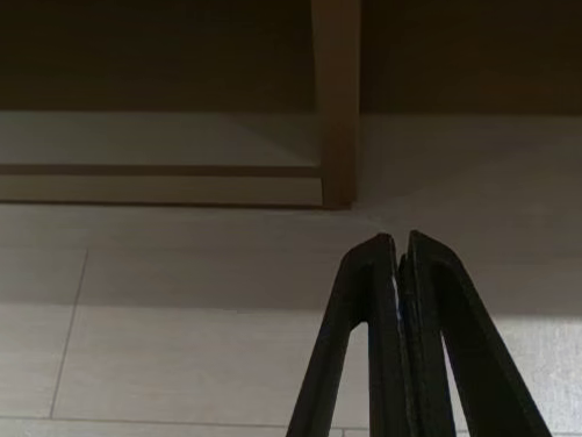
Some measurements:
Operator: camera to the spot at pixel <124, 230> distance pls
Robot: The spot at pixel <124, 230> has a depth from the camera of 85.5 cm.
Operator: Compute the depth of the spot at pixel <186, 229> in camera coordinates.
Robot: The spot at pixel <186, 229> has a depth from the camera of 85.0 cm.
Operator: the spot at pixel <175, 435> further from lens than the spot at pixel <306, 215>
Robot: nope
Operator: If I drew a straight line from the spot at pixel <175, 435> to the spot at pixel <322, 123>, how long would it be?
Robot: The 3D distance between the spot at pixel <175, 435> and the spot at pixel <322, 123> comes to 33.0 cm.
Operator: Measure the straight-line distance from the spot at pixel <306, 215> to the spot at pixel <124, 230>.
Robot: The actual distance between the spot at pixel <306, 215> and the spot at pixel <124, 230> is close to 20.1 cm.
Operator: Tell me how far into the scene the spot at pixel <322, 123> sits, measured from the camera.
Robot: From where the picture was taken, the spot at pixel <322, 123> is about 73.1 cm away.
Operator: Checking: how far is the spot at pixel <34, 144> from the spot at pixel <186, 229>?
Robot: The spot at pixel <186, 229> lies at a distance from the spot at pixel <34, 144> of about 18.2 cm.
